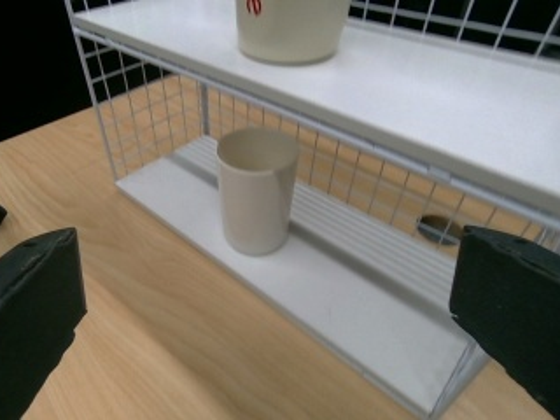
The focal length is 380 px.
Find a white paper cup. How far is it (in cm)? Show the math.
Location: (256, 151)
Opposite edges: (258, 128), (258, 254)
Apparent span = 254 - 128 = 126 px
True span ≈ 11.8 cm
Distance = focal length · true span / apparent span = 380 · 11.8 / 126 = 35.6 cm
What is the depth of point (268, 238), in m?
0.353
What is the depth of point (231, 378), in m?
0.296
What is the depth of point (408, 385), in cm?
27.3
